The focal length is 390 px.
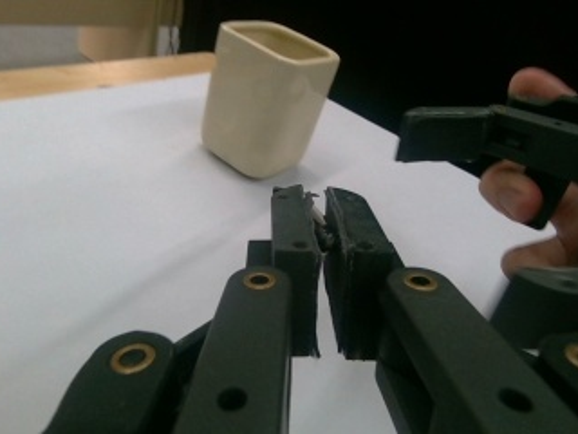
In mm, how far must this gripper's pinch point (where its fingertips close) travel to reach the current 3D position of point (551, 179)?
124

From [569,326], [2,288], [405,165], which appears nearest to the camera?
[569,326]

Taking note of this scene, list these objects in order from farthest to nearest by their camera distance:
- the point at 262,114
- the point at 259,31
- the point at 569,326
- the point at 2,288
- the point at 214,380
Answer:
the point at 259,31 > the point at 262,114 > the point at 2,288 > the point at 569,326 > the point at 214,380

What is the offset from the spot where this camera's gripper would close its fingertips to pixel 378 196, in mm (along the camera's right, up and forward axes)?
(82, 28, 276)

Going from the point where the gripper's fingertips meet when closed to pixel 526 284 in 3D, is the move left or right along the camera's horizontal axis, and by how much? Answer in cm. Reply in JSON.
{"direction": "right", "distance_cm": 5.0}

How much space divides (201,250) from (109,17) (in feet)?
5.672

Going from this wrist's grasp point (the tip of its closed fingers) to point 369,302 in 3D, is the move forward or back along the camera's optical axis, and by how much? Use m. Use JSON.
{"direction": "back", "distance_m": 0.029}

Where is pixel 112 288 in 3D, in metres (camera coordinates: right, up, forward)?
(-0.099, -0.040, 0.218)

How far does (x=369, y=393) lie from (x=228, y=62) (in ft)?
0.818

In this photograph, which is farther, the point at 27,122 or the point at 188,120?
the point at 188,120

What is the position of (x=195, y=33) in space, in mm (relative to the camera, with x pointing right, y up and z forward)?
(-347, 682, 1442)

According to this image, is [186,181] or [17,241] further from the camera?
[186,181]

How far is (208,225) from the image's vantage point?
0.283 m

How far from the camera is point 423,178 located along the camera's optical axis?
17.75 inches

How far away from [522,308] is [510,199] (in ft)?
0.318

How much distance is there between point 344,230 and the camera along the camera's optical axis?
0.299 feet

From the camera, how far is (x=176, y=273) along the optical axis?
0.239m

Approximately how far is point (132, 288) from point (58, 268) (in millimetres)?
42

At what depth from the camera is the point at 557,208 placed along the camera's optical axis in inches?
6.94

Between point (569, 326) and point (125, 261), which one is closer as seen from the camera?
point (569, 326)

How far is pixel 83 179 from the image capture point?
0.280 metres

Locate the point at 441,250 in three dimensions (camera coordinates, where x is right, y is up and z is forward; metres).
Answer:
(0.134, -0.029, 0.348)

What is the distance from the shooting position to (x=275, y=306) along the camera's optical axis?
6.7 centimetres

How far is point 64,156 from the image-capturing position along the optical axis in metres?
0.293

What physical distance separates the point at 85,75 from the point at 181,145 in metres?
0.196

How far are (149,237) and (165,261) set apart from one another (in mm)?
23

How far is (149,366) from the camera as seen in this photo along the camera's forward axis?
57mm
